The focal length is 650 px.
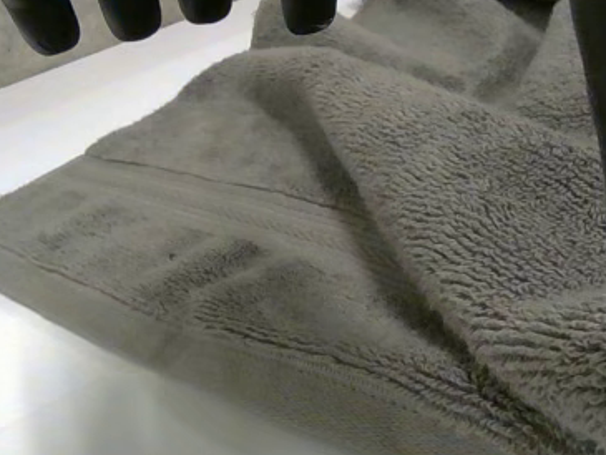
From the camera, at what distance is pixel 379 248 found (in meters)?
0.245

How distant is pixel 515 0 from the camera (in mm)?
400

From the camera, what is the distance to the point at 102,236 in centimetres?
30.3

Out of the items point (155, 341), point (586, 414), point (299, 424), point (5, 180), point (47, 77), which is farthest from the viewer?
point (47, 77)

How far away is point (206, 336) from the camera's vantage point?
221 millimetres

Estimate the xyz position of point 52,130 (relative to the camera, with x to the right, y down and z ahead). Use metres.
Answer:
(-0.187, -0.073, 0.493)

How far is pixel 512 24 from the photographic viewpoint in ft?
1.217

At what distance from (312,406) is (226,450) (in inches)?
1.13

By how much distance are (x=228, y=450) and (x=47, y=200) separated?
8.51 inches

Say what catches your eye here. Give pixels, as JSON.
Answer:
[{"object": "towel", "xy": [372, 231]}]

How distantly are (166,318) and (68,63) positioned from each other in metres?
0.538

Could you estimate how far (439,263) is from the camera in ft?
0.574

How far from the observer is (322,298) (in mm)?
220

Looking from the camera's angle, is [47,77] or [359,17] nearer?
[359,17]

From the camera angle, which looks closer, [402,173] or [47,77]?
[402,173]

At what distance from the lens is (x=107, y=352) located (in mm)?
238

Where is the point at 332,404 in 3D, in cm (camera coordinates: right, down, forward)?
(0.8, 4.9, 18.0)

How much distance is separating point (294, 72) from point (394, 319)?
170 millimetres
